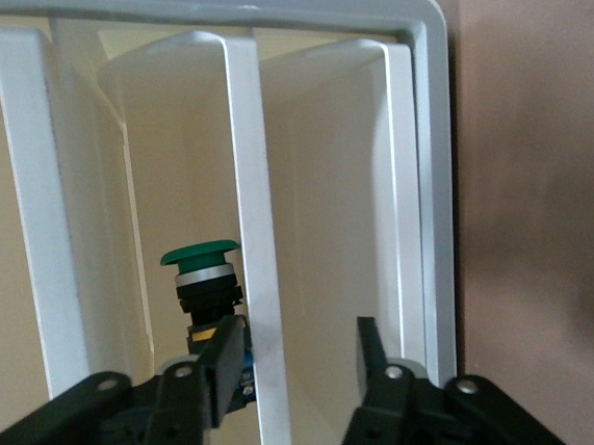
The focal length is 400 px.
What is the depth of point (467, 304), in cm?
17.9
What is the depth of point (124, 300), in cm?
23.7
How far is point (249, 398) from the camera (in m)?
0.171
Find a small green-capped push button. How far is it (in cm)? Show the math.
Location: (205, 255)
Endpoints: (197, 244), (203, 269)
Span in pixels = sqrt((203 - 197)**2 + (269 - 244)**2) = 26 px
Physical span ~ 1.2 cm
Depth = focal length * physical span / span in pixels = 400 * 1.2 / 26 = 18.5 cm
